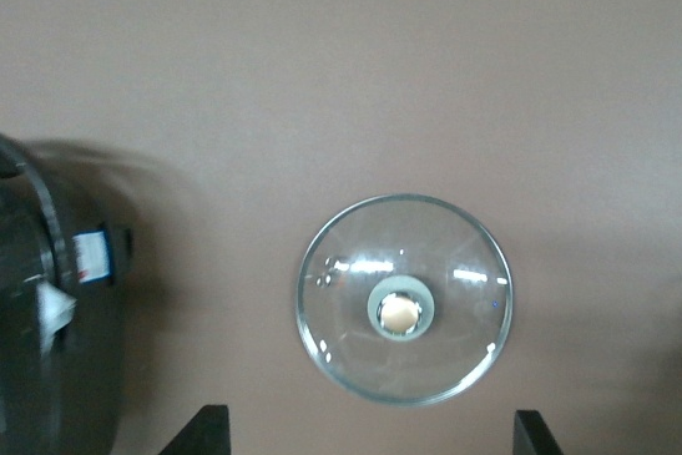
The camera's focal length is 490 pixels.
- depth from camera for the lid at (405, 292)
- Approximately 50.2 cm
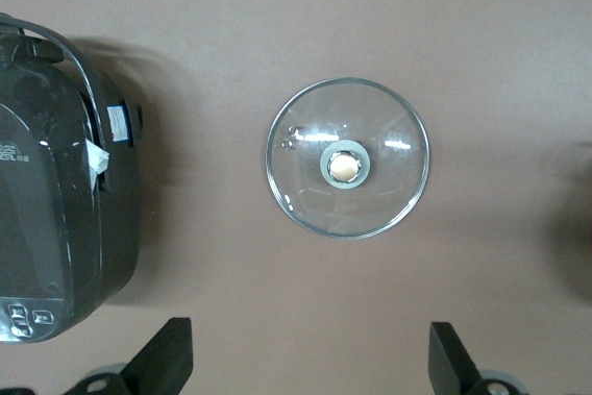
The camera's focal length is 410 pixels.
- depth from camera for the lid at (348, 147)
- Approximately 56.6 cm
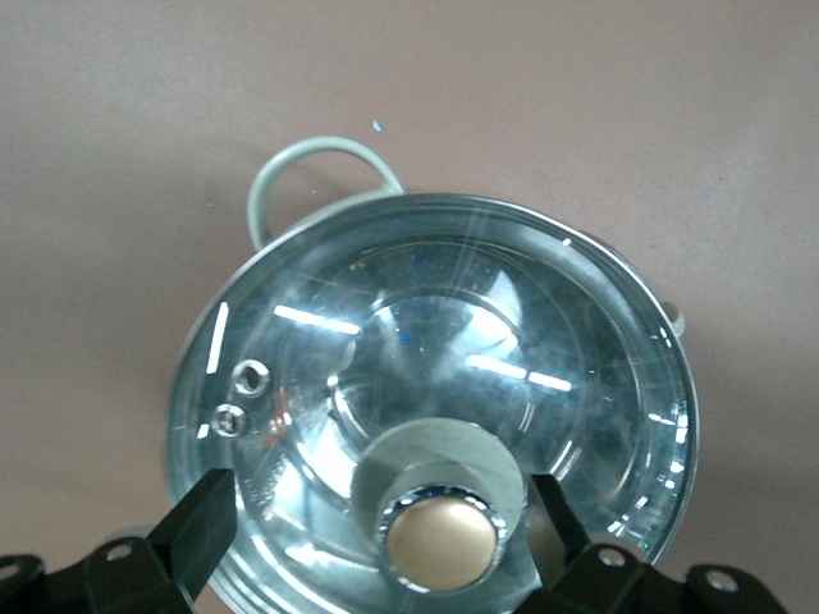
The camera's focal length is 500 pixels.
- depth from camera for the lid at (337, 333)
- Approximately 23.0 cm
